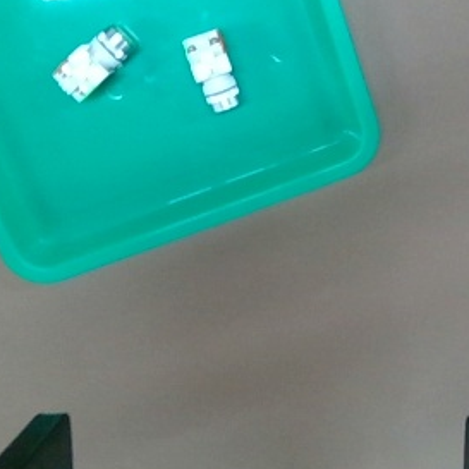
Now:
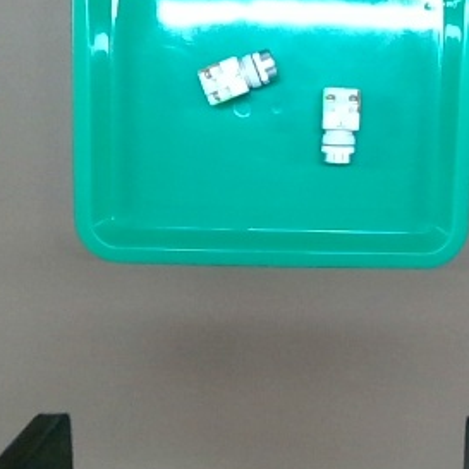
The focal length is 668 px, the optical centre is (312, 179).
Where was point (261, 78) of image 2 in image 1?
[116, 56]
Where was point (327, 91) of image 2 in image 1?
[186, 44]
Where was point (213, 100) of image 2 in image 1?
[79, 96]
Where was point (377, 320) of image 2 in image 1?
[328, 238]
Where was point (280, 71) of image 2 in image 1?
[135, 40]
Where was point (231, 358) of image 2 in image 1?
[206, 322]
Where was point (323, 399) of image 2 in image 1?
[307, 326]
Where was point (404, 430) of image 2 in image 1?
[393, 325]
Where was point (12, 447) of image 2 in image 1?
on the gripper
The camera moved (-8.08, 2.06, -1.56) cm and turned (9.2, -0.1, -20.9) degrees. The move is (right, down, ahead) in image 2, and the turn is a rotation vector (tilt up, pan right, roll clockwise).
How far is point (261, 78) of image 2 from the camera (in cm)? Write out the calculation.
In image 1: (116, 56)
Lens distortion: small
Corrected for the turn = (116, 56) rotated by (-9.2, 0.1, 20.9) degrees = (158, 103)
Disparity in x = 158 - 261 = -103 px
Pixels from centre = 158 - 312 = -154 px
Depth = (focal length × move right - pixels from centre × move ahead) / disparity = (668 × (-8.08) - (-154) × (-1.56)) / (-103) = (-5397.44 - 240.24) / (-103) = -5637.68 / (-103) = 54.7 cm
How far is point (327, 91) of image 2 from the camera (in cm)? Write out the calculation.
In image 1: (186, 44)
Lens distortion: small
Corrected for the turn = (186, 44) rotated by (-9.2, 0.1, 20.9) degrees = (226, 116)
Disparity in x = 226 - 327 = -101 px
Pixels from centre = 226 - 312 = -86 px
Depth = (focal length × move right - pixels from centre × move ahead) / disparity = (668 × (-8.08) - (-86) × (-1.56)) / (-101) = (-5397.44 - 134.16) / (-101) = -5531.6 / (-101) = 54.8 cm
